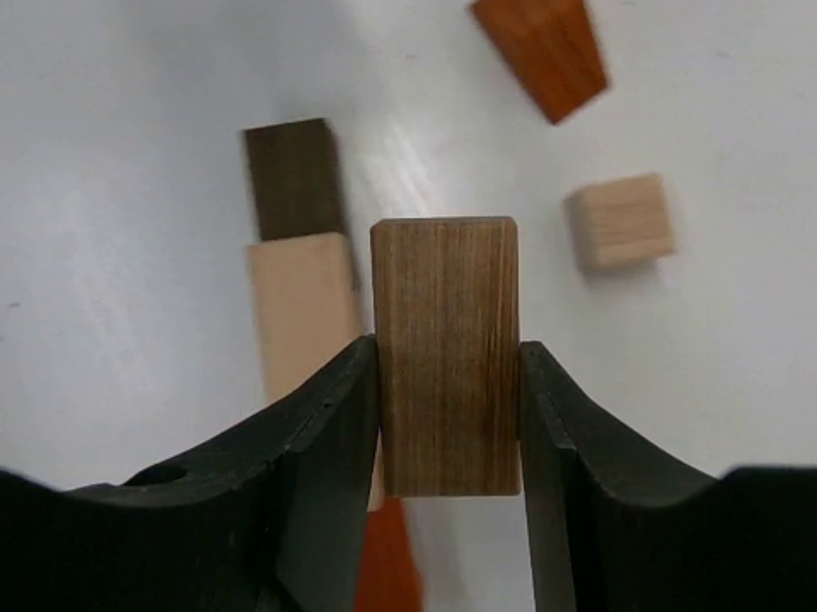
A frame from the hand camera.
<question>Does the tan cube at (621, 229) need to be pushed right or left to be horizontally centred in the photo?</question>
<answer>left</answer>
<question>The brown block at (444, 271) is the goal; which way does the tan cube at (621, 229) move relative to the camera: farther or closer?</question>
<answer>closer</answer>
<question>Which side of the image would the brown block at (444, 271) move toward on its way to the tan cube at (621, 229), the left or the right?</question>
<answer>right</answer>
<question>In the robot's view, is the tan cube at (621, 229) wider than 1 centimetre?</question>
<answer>yes</answer>
